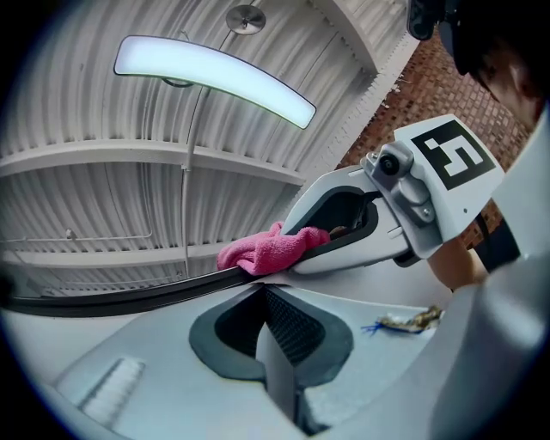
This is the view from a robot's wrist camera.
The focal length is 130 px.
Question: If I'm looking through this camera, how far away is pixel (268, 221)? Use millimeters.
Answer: 2221

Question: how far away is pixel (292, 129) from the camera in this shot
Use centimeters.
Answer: 114.4

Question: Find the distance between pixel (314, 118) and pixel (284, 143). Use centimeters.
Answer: 44.3

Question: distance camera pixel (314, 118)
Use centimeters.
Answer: 113.2

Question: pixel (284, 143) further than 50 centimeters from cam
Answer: Yep

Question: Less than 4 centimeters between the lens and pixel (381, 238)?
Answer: Nope

